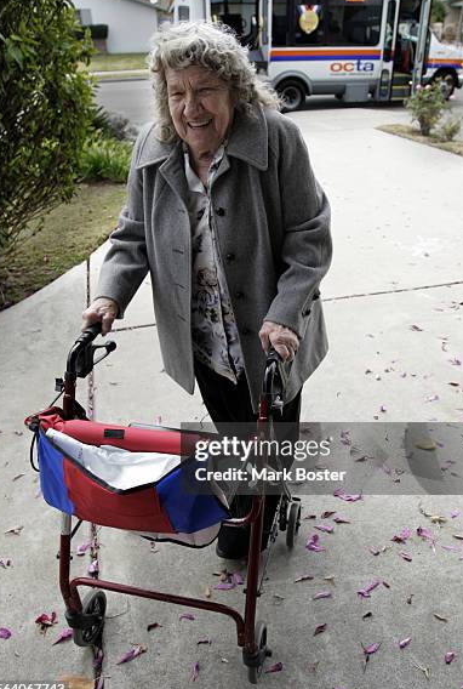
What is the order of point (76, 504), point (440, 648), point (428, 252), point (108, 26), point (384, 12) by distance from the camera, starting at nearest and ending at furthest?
point (76, 504) < point (440, 648) < point (428, 252) < point (384, 12) < point (108, 26)

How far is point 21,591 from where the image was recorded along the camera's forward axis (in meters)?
2.34

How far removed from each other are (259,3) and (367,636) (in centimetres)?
1329

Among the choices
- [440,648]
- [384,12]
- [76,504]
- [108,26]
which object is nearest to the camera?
[76,504]

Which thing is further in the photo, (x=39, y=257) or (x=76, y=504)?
(x=39, y=257)

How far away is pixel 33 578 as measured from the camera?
7.84 ft

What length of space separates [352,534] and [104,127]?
8487mm

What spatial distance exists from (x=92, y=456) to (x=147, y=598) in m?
0.72

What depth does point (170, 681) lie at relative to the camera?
2.01 m

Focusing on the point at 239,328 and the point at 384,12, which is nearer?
the point at 239,328

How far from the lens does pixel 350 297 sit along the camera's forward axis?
464cm

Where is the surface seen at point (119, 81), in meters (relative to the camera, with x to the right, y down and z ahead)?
(-3.92, -9.17, 21.44)

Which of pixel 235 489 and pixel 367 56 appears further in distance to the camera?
pixel 367 56

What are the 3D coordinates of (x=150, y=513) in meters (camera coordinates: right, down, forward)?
(-0.21, 0.44, 1.61)

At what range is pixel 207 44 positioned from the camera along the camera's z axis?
67.7 inches

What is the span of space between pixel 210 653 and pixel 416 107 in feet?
32.5

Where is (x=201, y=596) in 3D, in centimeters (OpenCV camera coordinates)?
(-11, 93, 231)

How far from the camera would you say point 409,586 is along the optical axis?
2329 millimetres

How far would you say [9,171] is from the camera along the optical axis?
4405 millimetres

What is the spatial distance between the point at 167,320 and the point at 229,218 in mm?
477

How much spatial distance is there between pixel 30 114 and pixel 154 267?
2853 millimetres

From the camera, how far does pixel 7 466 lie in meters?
2.98

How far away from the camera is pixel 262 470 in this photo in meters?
1.76
